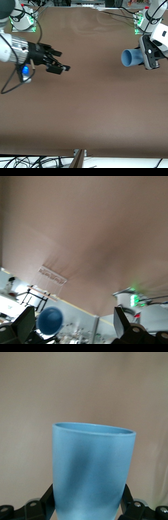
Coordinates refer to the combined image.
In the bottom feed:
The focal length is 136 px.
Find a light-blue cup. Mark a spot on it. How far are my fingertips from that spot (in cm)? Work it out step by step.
Where the fingertips would meet: at (89, 488), depth: about 16.4 cm
Light-blue cup: at (91, 471), depth: about 9.3 cm
Forward = object depth - fingertip depth = 9.3 - 16.4 = -7.1 cm
Right of the fingertips: about 0.6 cm
Down from the fingertips: about -3.9 cm
Straight-line distance = sqrt(forward^2 + right^2 + down^2) = sqrt((-7.1)^2 + 0.6^2 + (-3.9)^2) = 8.1 cm
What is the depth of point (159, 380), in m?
0.702
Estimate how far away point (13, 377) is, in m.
0.481
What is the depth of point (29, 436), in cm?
48.9
